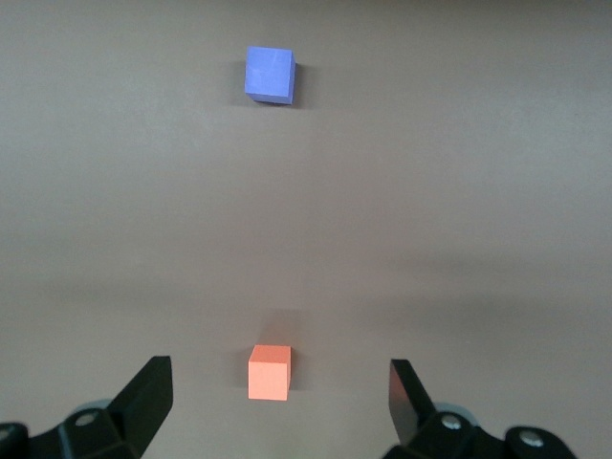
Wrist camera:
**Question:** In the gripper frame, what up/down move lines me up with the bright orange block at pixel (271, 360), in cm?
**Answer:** down by 19.0cm

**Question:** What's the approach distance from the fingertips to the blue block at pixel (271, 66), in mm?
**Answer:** 356mm

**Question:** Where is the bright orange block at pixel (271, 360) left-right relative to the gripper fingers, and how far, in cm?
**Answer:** left by 4.4cm

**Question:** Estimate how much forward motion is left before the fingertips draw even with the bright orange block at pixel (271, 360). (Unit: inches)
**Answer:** 15.5in

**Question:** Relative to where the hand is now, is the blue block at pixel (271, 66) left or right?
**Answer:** left

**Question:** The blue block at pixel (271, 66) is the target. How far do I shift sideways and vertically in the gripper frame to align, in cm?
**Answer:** left by 3.5cm, then up by 23.9cm

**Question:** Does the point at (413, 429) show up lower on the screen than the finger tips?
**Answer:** yes

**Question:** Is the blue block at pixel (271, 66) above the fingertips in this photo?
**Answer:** yes

